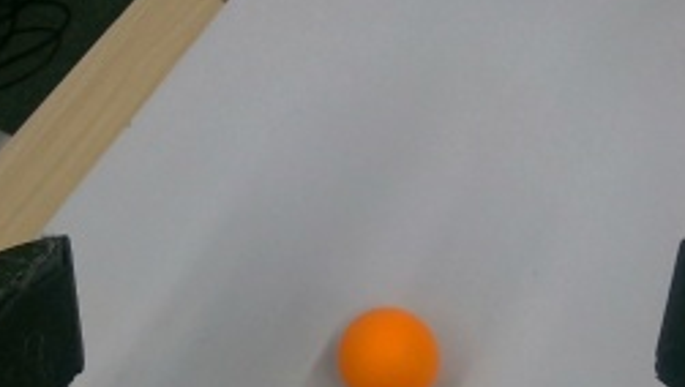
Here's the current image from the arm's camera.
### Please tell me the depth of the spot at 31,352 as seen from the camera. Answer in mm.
approximately 70 mm

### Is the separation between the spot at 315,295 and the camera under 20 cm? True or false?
false

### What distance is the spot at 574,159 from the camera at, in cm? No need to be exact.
approximately 30 cm

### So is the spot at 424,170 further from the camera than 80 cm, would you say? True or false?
false

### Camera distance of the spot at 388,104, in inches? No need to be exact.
approximately 13 in

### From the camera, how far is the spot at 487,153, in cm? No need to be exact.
approximately 31 cm

